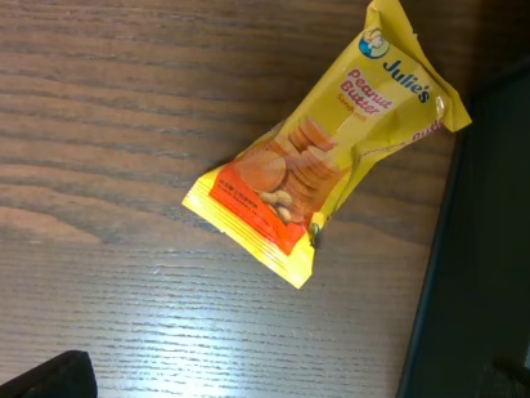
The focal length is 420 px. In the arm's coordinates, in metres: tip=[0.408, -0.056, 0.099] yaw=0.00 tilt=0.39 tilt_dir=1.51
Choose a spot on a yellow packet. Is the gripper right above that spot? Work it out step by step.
Yellow packet: at (381, 99)
Where the gripper would land: (276, 282)
Gap right in the picture: about 0.040 m
Gap up in the picture: about 0.080 m
Picture right, in the arm's axes = (cos(yaw), sin(yaw)) = (cos(0.00), sin(0.00)) = (1.000, 0.000)
Picture up, in the arm's axes = (-sin(yaw), cos(yaw)) = (0.000, 1.000)
Move = gap right * picture right + gap up * picture up = 0.040 * (1.000, 0.000) + 0.080 * (0.000, 1.000) = (0.040, 0.080) m
New position = tip + move = (0.408, -0.056) + (0.040, 0.080) = (0.448, 0.024) m
Distance to move = sqrt(0.040^2 + 0.080^2) = 0.089 m
Lined up (within 0.02 m)? 0.089 >= 0.02, so no
